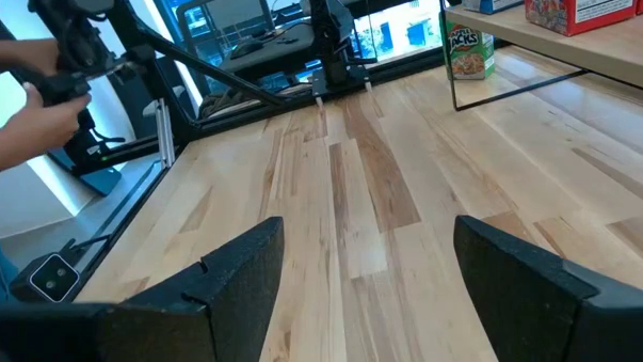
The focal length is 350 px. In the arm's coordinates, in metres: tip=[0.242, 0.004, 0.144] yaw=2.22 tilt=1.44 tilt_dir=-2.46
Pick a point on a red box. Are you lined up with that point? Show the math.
Red box: at (574, 4)
Going straight down, the gripper lands: below the picture
Offset right in the picture ≈ 0.158 m
Offset up in the picture ≈ 0.168 m
Picture right, in the arm's axes = (cos(yaw), sin(yaw)) = (cos(2.22), sin(2.22)) = (-0.605, 0.797)
Picture up, in the arm's axes = (-sin(yaw), cos(yaw)) = (-0.797, -0.605)
Move = offset right × picture right + offset up × picture up = 0.158 × (-0.605, 0.797) + 0.168 × (-0.797, -0.605) = (-0.229, 0.024) m
Goal = tip + move = (0.242, 0.004) + (-0.229, 0.024) = (0.013, 0.028) m
Distance to move = √((-0.229)² + 0.024²) = 0.230 m
Lined up (within 0.02 m)? 0.230 ≥ 0.02, so no
